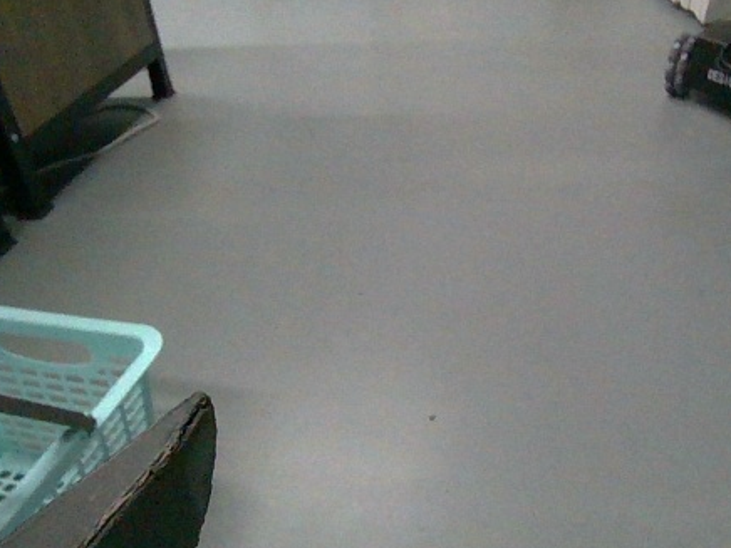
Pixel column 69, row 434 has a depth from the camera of 57.6cm.
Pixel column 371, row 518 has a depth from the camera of 68.5cm.
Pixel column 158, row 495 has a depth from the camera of 8.3cm.
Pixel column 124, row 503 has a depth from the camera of 7.7cm.
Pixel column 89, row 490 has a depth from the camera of 7.8cm.
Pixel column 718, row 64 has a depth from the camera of 143.5cm.
